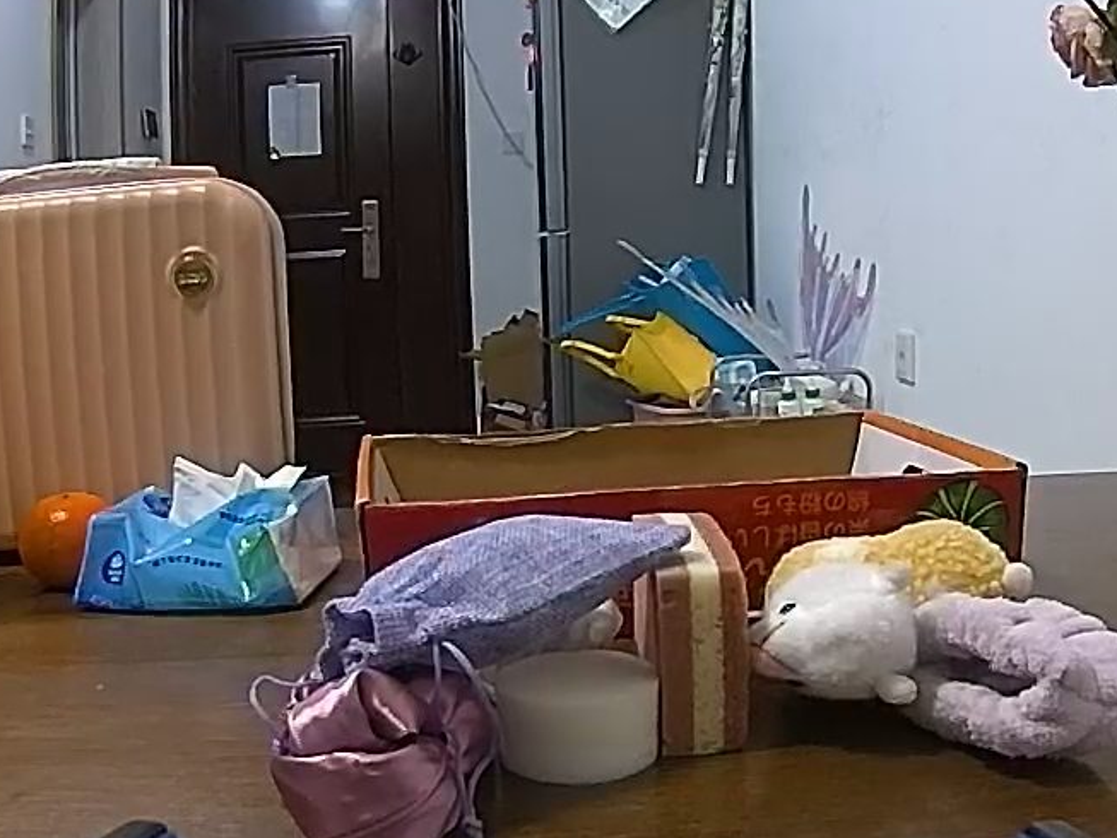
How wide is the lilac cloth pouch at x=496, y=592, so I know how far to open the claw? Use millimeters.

46 millimeters.

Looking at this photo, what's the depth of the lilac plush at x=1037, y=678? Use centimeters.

42.4 centimeters.

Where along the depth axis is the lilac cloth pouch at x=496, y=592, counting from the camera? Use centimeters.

41.5 centimeters.

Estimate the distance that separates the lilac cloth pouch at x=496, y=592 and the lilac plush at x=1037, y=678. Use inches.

7.4 inches.

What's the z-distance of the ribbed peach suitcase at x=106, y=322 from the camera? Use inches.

30.0 inches.

